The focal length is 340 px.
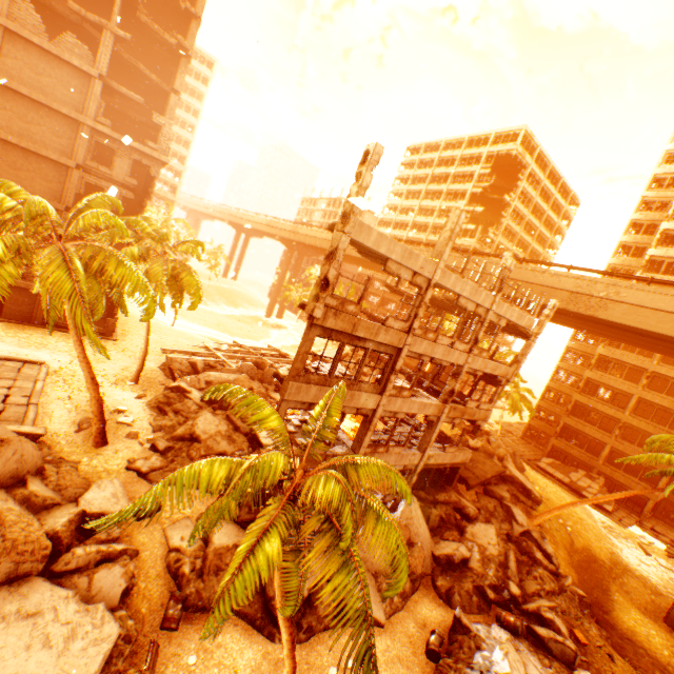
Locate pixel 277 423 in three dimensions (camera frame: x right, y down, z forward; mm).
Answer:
(-1299, 1896, 7355)

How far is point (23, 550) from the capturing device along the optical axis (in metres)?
8.67

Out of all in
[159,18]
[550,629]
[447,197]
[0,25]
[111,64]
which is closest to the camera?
[550,629]

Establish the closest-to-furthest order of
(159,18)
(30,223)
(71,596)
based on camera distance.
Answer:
1. (71,596)
2. (30,223)
3. (159,18)

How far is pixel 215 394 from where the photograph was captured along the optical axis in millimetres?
7574

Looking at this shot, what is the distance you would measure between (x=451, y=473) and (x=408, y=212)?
198ft

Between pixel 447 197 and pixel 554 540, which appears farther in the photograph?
pixel 447 197

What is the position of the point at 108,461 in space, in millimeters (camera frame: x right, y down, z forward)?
(-10016, 5482, 14805)

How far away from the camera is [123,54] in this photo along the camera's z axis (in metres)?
25.7

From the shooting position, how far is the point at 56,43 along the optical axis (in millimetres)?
21734

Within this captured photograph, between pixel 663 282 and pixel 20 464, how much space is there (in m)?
35.9

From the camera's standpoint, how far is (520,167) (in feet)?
181

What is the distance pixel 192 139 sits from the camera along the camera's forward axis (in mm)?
66250

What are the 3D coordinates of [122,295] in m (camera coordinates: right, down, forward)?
(-10.30, -2.00, 16.20)

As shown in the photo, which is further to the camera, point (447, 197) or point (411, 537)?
point (447, 197)

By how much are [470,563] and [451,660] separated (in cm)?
502

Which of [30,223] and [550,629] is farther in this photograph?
[550,629]

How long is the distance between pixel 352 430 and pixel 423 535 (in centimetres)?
1038

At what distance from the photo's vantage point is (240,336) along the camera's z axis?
56.6 m

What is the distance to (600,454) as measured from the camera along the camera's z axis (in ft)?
122

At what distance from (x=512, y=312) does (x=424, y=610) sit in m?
14.8

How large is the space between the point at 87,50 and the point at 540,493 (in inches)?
1868

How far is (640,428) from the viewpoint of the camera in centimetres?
3512
